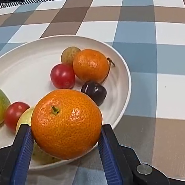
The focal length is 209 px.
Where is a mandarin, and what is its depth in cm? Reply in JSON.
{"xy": [66, 123], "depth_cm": 11.8}
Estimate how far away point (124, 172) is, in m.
0.080
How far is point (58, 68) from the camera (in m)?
0.277
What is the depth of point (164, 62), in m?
0.287
